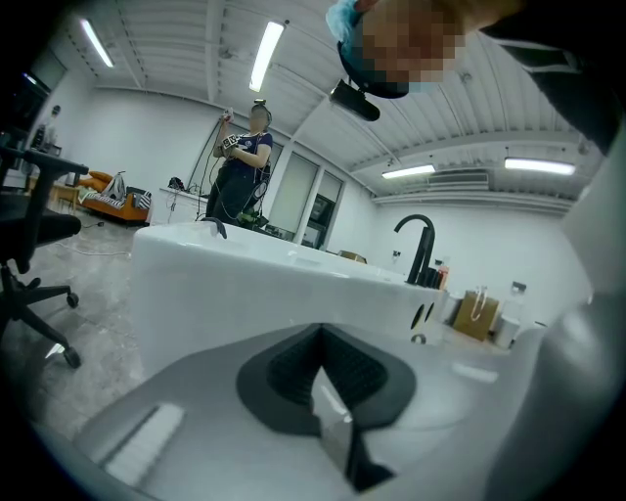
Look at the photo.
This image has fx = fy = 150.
depth of the tub near (245, 285):
12cm
the person near (239, 167) camera depth:
96cm
depth at point (267, 193):
275cm
point (403, 245) depth (from camera):
332cm
the tub near (245, 285) ↔ the person near (239, 167) distance:
118cm
camera-to-point (221, 163) distance:
231cm
point (260, 252) camera depth:
15cm
point (383, 240) to point (431, 168) depth separation:
189cm
